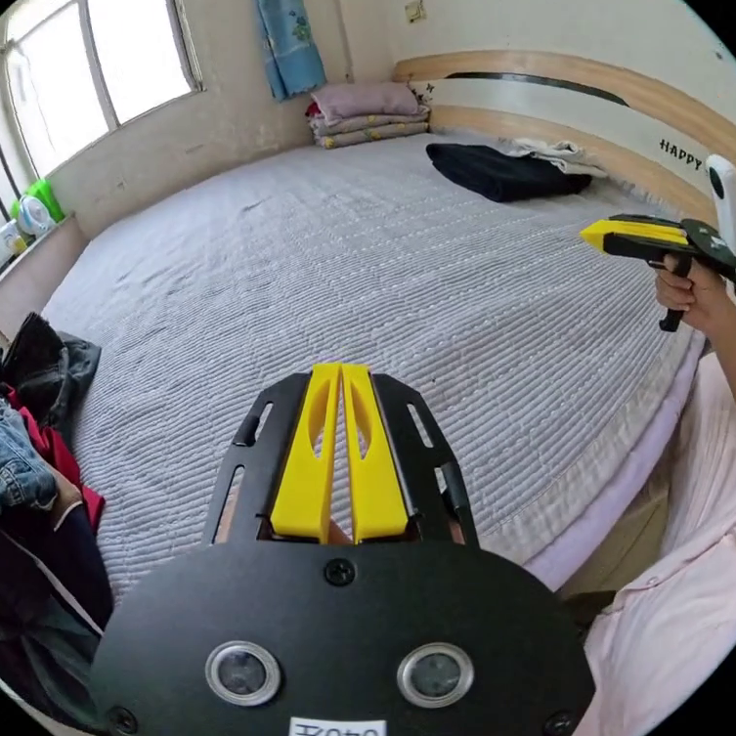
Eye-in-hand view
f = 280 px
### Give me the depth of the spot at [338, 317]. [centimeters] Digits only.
35.2

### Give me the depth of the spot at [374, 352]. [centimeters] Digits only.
30.9

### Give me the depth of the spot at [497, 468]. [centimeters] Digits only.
22.4

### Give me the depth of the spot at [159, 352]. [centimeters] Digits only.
35.4

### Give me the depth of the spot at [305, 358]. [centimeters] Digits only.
31.3

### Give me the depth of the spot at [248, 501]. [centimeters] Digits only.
6.4

